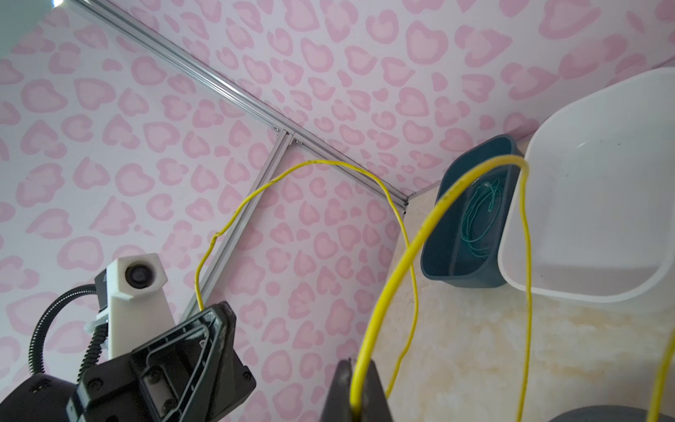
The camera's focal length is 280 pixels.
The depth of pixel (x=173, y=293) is 631 millimetres.
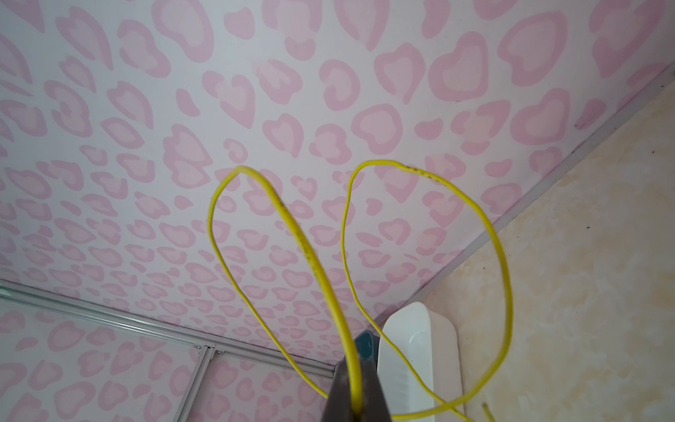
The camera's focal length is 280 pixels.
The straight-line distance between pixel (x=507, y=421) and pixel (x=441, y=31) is 436 millimetres.
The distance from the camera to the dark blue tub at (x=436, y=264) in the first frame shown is 502 millimetres.
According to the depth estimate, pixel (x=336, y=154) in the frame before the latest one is 814 millimetres from the camera.
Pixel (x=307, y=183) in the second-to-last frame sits 798 millimetres from the camera.
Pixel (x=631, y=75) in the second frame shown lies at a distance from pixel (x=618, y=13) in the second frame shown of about 74 millimetres.
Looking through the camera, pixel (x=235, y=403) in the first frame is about 212 millimetres away.
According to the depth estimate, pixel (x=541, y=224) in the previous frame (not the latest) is 371 millimetres from the camera.
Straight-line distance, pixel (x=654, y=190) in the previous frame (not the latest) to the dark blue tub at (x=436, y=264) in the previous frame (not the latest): 295 millimetres.
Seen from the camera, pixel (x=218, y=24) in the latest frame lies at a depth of 344 millimetres.
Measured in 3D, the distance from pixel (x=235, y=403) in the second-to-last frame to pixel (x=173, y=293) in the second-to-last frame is 506 millimetres.
